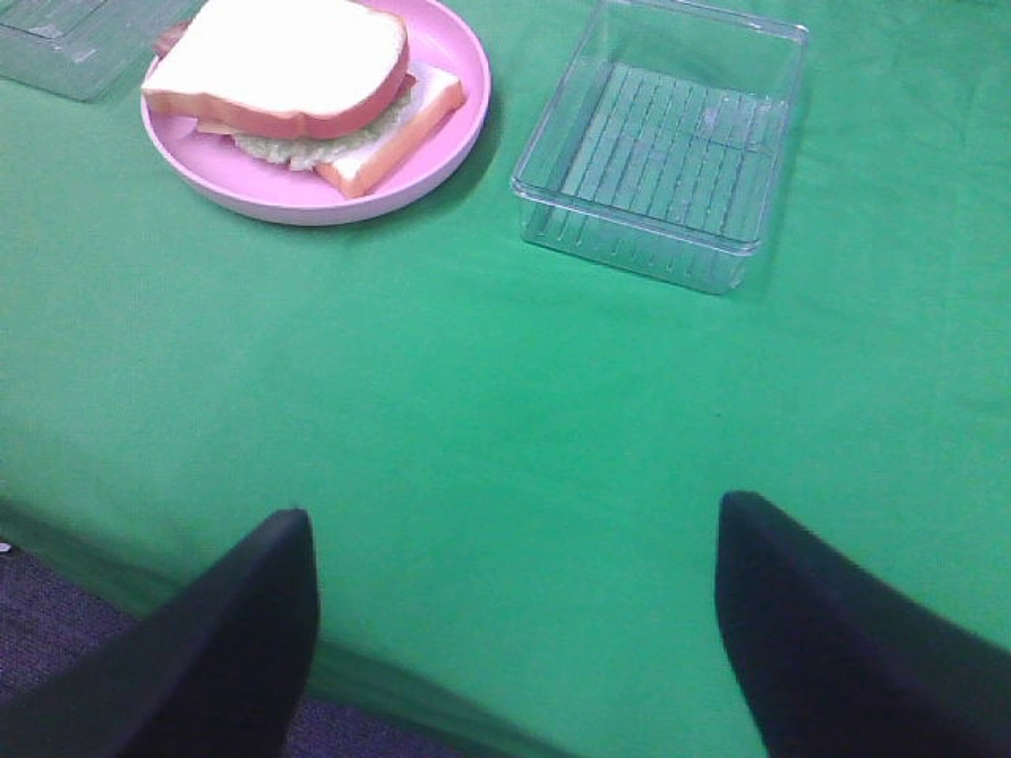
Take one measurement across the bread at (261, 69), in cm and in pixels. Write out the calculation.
Physical span ≈ 13.9 cm
Edges: (155, 69), (405, 69)
Span in the image = 405 - 155 = 250 px
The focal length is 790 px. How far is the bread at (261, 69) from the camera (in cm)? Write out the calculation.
Distance from the camera = focal length · physical span / span in the image = 790 · 13.9 / 250 = 43.9 cm
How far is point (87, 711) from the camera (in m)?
0.068
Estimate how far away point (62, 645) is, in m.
1.014
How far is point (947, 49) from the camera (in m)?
0.554
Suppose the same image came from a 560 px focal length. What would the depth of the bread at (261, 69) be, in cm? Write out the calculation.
Distance from the camera = focal length · physical span / span in the image = 560 · 13.9 / 250 = 31.1 cm
